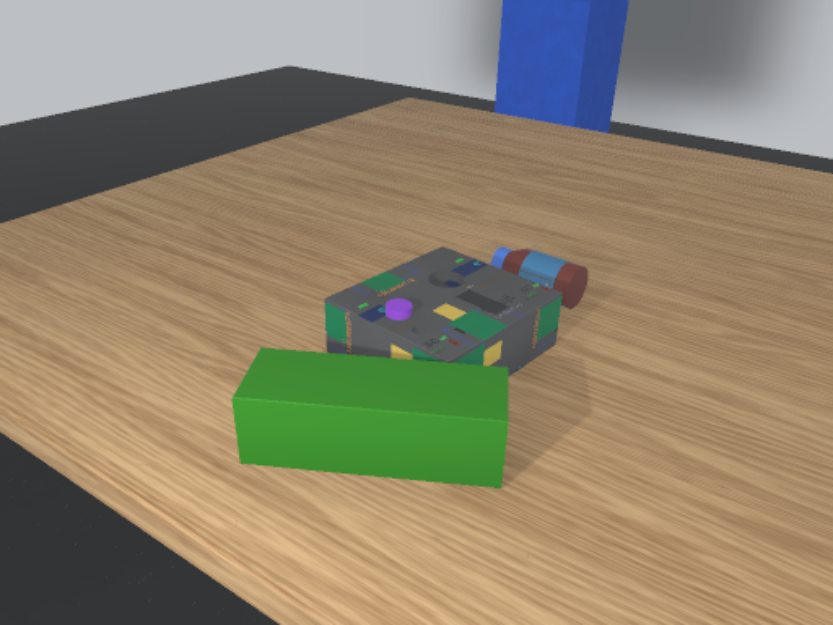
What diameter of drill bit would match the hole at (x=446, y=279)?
3.3 cm
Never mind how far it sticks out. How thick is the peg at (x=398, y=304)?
2.1 cm
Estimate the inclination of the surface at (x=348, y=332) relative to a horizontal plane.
90 degrees
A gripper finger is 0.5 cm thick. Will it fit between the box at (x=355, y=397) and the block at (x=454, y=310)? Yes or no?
yes
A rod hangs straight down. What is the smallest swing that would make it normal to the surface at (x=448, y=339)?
0 degrees
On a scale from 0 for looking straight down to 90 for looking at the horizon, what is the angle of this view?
61 degrees
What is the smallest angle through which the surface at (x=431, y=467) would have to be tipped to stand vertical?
0 degrees
